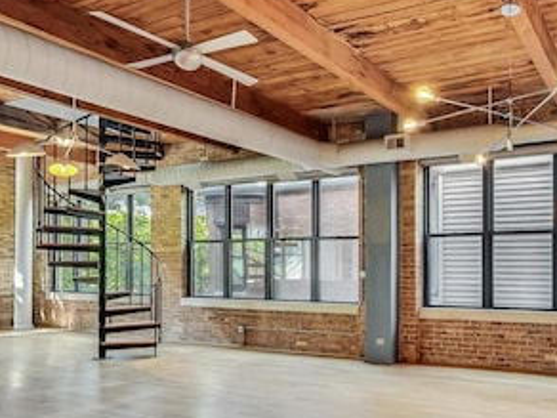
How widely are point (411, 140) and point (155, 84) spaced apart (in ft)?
8.97

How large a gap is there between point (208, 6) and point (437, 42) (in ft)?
6.11

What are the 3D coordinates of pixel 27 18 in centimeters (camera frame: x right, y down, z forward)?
(-168, -130, 471)

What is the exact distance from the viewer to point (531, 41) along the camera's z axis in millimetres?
4169

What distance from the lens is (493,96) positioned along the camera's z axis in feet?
20.6

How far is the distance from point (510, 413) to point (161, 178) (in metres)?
6.47

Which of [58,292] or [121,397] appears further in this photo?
[58,292]

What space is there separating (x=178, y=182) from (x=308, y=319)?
2.85m

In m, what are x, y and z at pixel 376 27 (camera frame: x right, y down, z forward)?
(0.84, -1.46, 4.71)

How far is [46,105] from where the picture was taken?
26.3 ft

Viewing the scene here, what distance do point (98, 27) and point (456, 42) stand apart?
2906mm

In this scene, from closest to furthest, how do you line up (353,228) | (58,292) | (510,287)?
(510,287) < (353,228) < (58,292)

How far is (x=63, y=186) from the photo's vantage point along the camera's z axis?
12240 mm

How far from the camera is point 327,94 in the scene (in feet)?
21.9

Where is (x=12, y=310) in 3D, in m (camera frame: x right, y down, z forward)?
(-4.95, 2.06, 12.09)

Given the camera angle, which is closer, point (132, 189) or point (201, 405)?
point (201, 405)

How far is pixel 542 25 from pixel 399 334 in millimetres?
4181

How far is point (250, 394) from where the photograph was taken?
5.42 meters

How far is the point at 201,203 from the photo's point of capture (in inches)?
386

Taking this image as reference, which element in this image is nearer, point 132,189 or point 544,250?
point 544,250

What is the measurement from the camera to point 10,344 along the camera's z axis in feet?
31.6

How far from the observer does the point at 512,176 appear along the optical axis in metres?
6.48

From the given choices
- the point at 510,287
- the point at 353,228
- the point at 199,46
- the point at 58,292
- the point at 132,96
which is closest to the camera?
the point at 199,46
